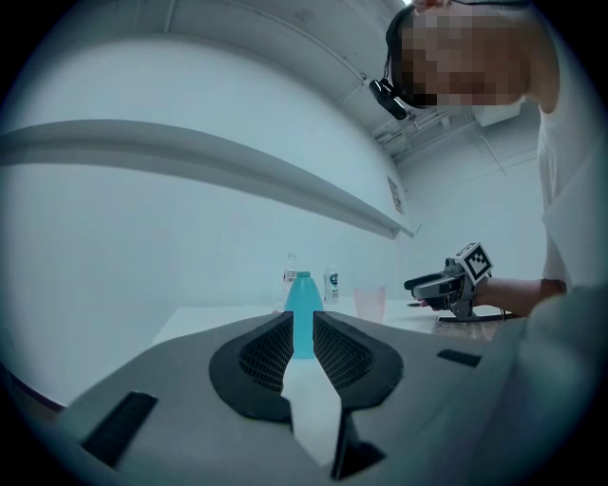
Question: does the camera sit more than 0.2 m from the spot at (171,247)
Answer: Yes

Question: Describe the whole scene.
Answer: A gripper with dark, textured jaws points toward a white table holding bottles and a cup, in a room with pale walls. On the right, a person in a white top with a blurred face wears a head-mounted device and has a hand-held device with a black-and-white square marker at their hand.

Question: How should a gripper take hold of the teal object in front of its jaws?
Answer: Grip it gently around its sides, keeping it upright

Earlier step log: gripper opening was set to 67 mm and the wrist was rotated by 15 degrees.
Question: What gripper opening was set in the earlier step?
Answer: 67 mm

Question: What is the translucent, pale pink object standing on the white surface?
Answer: A cup

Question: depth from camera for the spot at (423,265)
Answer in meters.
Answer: It's roughly 1.966 m from the lens.

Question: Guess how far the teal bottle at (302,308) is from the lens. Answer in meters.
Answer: It's about 0.220 m away.

